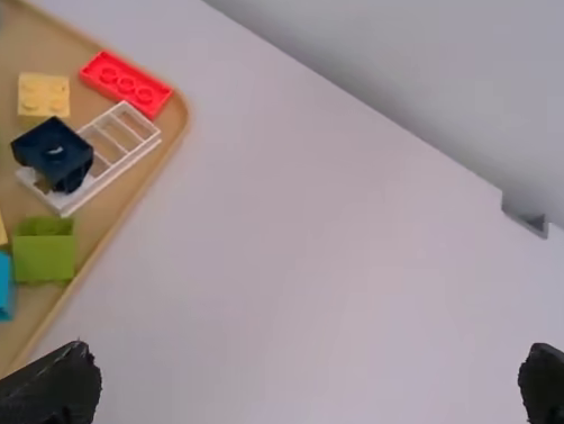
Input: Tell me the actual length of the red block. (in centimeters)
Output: 6.6
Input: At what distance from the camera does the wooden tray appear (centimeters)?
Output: 34.4
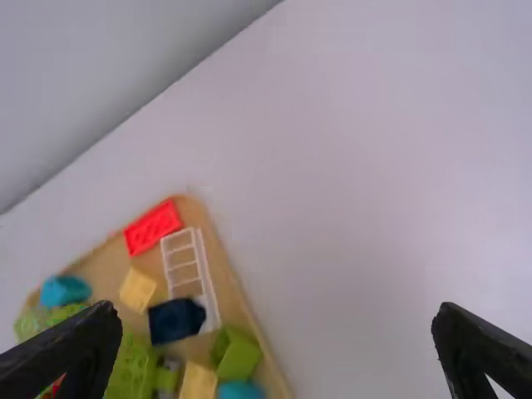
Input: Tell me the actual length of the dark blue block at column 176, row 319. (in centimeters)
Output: 4.7
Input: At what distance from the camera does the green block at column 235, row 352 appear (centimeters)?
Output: 26.5
